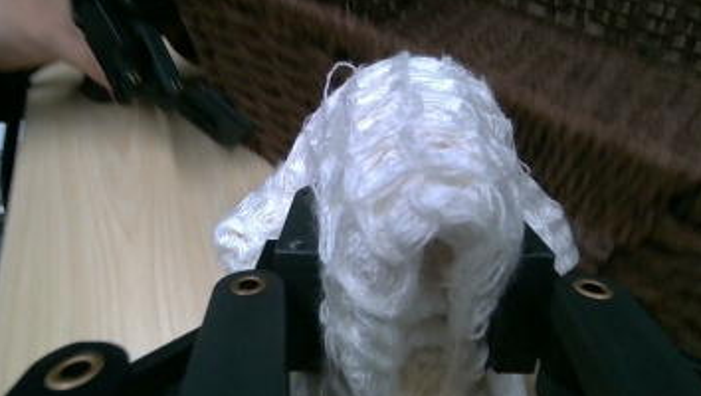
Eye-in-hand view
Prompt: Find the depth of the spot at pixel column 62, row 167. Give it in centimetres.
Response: Around 27.8 cm.

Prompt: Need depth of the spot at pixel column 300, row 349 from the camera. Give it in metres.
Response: Depth: 0.078 m.

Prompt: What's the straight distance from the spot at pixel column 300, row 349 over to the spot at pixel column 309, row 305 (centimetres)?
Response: Roughly 0.9 cm.

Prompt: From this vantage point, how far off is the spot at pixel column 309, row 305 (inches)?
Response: It's 3.0 in away.

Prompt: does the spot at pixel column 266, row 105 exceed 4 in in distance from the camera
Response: Yes

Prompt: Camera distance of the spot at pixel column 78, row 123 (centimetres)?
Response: It's 30.8 cm away.

